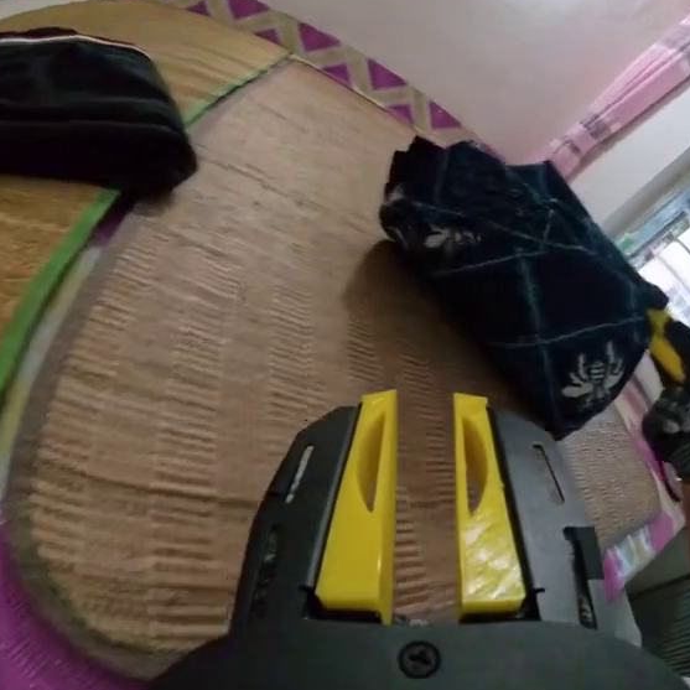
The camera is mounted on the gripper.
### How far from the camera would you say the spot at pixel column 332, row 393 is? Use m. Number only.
0.296

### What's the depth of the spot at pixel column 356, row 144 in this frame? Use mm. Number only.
863

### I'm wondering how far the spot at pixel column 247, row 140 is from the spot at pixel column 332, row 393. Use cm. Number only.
46.7

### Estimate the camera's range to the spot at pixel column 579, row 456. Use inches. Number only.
17.7

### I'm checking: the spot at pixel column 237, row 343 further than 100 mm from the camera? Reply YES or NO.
YES

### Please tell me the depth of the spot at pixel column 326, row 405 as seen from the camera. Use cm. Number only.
28.4

